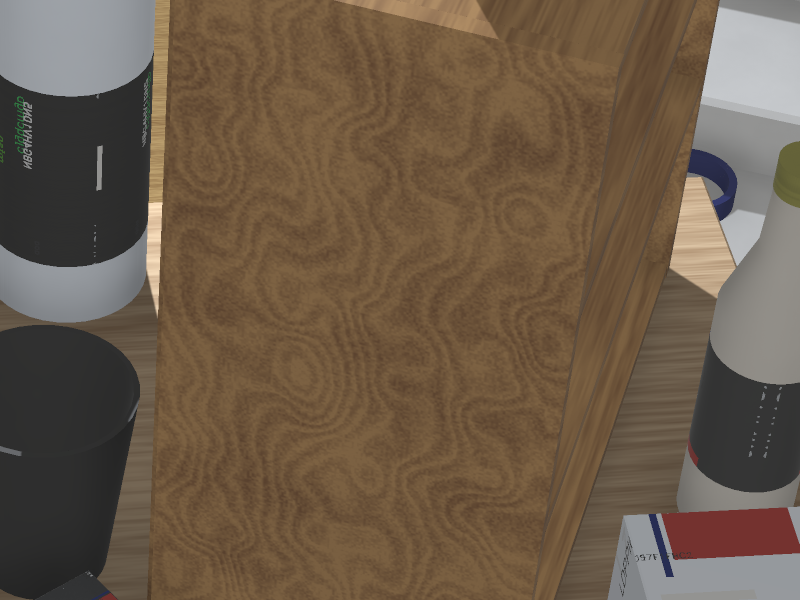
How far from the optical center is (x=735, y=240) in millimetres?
2895

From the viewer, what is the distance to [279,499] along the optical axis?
135.9 cm

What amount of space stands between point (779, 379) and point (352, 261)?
290 millimetres

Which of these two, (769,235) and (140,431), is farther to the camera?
(140,431)

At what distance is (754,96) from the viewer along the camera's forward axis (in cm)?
271.7

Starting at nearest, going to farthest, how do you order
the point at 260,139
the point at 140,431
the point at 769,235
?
the point at 260,139
the point at 769,235
the point at 140,431

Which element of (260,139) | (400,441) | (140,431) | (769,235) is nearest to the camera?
(260,139)

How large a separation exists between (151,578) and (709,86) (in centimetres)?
139.7

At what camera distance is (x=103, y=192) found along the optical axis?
5.128 feet

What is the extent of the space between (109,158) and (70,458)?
8.67 inches

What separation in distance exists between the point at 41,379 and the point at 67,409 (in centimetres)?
2.1

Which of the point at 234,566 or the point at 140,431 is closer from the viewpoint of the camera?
the point at 234,566

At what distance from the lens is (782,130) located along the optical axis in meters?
2.936

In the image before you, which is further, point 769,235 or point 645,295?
point 645,295

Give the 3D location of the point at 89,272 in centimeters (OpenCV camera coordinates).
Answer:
(-16.6, -1.5, 159.6)

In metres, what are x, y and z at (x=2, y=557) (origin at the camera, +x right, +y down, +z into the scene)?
(-0.192, 0.125, 1.446)

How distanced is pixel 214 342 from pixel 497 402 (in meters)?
0.128

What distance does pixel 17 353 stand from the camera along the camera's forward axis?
1451 millimetres

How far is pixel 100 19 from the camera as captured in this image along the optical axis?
1.487m

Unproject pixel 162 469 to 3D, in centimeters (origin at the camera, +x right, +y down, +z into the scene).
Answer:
(-10.9, 7.8, 136.8)

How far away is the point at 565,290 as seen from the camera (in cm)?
123.3

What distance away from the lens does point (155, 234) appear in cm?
167.7

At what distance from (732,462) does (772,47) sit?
1.332m
